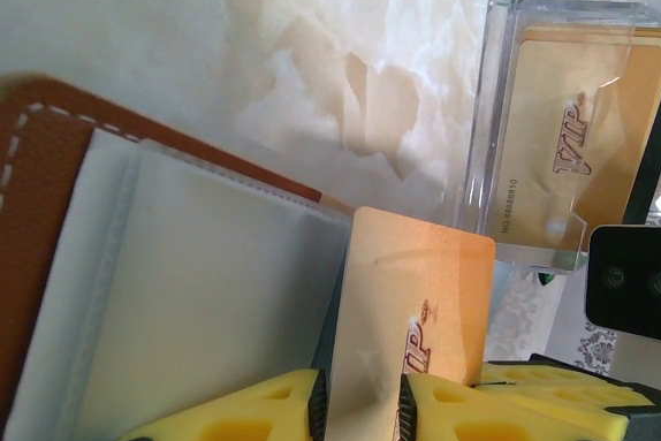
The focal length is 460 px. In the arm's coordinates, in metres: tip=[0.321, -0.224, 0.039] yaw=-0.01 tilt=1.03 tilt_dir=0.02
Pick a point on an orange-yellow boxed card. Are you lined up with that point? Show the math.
Orange-yellow boxed card: at (416, 296)
Spot straight below the gripper: (364, 393)
Offset right in the picture ≈ 0.019 m
Offset up in the picture ≈ 0.013 m
Picture right, in the arm's axes = (cos(yaw), sin(yaw)) = (cos(-0.01), sin(-0.01)) = (1.000, -0.010)
Picture up, in the arm's axes = (-sin(yaw), cos(yaw)) = (0.010, 1.000)
Move = offset right · picture right + offset up · picture up = 0.019 · (1.000, -0.010) + 0.013 · (0.010, 1.000) = (0.019, 0.013) m
New position = tip + move = (0.321, -0.224) + (0.019, 0.013) = (0.340, -0.211) m
Distance to move = √(0.019² + 0.013²) = 0.023 m
Lined up (within 0.02 m)? 0.023 ≥ 0.02, so no
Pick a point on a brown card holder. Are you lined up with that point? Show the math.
Brown card holder: at (50, 118)
Spot straight below the gripper: (364, 393)
Offset right in the picture ≈ -0.035 m
Offset up in the picture ≈ 0.060 m
Picture right, in the arm's axes = (cos(yaw), sin(yaw)) = (cos(-0.01), sin(-0.01)) = (1.000, -0.010)
Picture up, in the arm's axes = (-sin(yaw), cos(yaw)) = (0.010, 1.000)
Move = offset right · picture right + offset up · picture up = -0.035 · (1.000, -0.010) + 0.060 · (0.010, 1.000) = (-0.034, 0.060) m
New position = tip + move = (0.321, -0.224) + (-0.034, 0.060) = (0.287, -0.164) m
Distance to move = √((-0.034)² + 0.060²) = 0.069 m
Lined up (within 0.02 m)? 0.069 ≥ 0.02, so no
